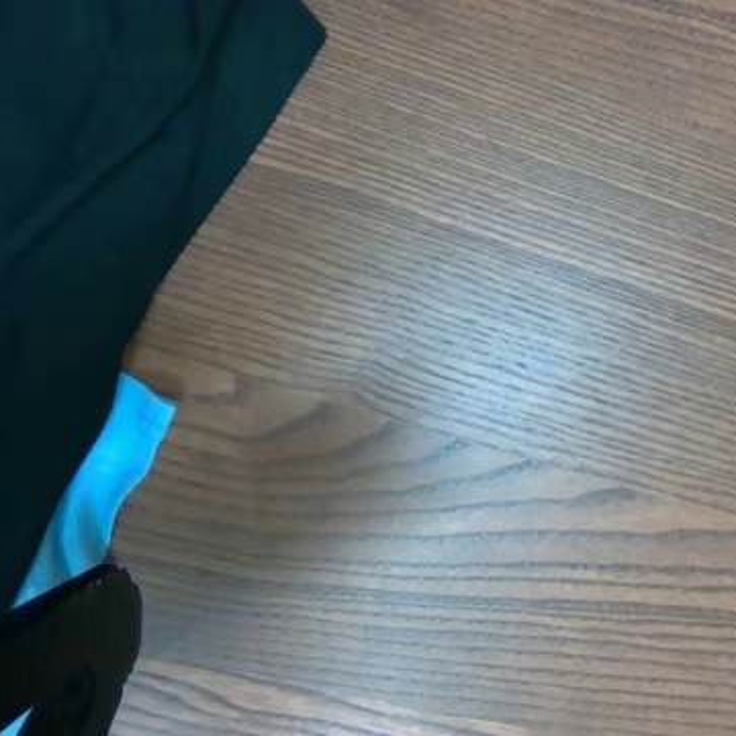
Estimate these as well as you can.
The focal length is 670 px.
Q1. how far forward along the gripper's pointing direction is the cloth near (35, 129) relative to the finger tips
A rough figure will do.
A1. 189 millimeters

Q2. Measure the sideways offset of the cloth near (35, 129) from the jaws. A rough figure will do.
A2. 158 millimeters to the left

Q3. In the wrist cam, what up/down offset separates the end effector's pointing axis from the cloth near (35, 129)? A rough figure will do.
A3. 45 millimeters up

